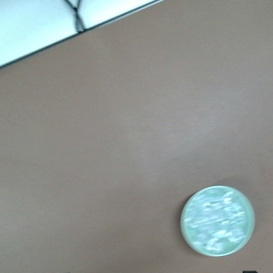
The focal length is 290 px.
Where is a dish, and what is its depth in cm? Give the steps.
Location: (190, 242)
Edge pixels: (180, 221), (254, 221)
Size in the image = 254 - 180 = 74 px
Actual size: about 14.3 cm
Depth = focal length * actual size / size in the image = 290 * 14.3 / 74 = 56.0 cm
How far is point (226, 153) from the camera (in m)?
0.597
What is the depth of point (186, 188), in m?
0.595
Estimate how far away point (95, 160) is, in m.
0.582
